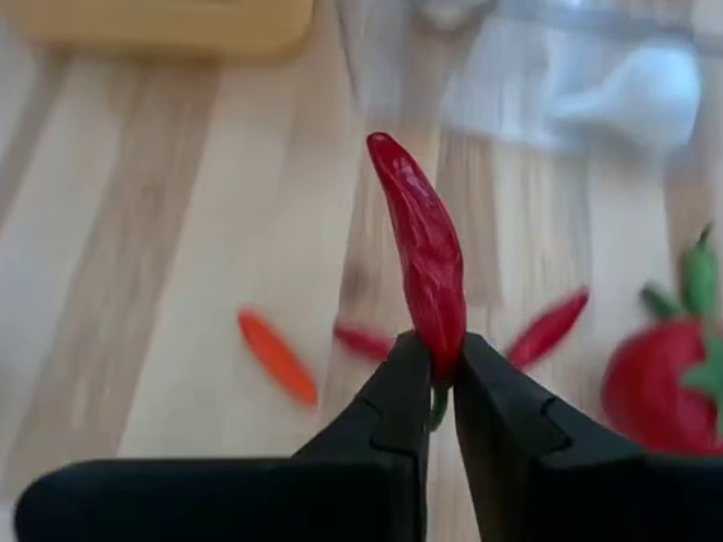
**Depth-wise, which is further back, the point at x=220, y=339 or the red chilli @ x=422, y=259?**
The point at x=220, y=339, I'd say.

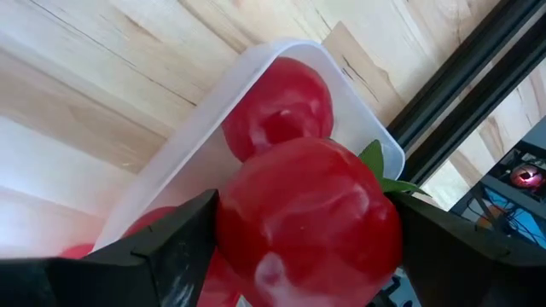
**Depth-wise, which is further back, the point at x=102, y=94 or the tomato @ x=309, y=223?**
The point at x=102, y=94, I'd say.

